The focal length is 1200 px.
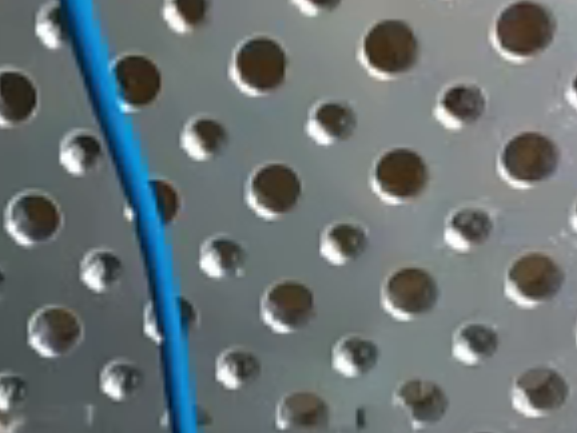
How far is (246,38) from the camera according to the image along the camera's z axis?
18.9 centimetres

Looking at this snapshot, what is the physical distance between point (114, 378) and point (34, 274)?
0.023 meters

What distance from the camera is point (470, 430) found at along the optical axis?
0.207 m

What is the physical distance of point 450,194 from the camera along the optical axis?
0.644 feet

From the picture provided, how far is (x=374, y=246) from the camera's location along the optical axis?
19.8 cm

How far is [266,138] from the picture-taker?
0.635 feet

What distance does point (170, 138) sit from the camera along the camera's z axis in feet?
0.634

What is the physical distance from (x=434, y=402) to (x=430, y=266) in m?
0.027

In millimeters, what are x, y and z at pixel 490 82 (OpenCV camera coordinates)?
(31, -21, 192)

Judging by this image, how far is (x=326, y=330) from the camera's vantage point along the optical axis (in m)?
0.202

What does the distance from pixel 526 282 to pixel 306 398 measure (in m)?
0.043

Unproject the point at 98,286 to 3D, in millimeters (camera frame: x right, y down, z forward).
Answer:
(-32, 12, 200)

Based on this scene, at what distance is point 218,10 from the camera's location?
0.188 m

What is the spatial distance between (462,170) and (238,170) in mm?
36

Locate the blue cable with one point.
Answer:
[102,114]
